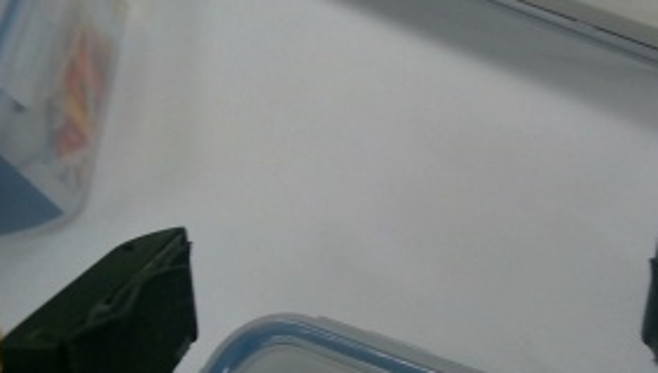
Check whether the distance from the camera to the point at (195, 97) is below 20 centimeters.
no
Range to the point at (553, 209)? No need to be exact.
19 centimeters
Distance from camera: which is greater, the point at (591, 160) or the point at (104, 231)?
the point at (104, 231)
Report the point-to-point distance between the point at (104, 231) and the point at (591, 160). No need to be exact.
21 centimeters
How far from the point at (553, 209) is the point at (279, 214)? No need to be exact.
11 centimeters
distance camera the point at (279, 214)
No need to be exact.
21 centimeters
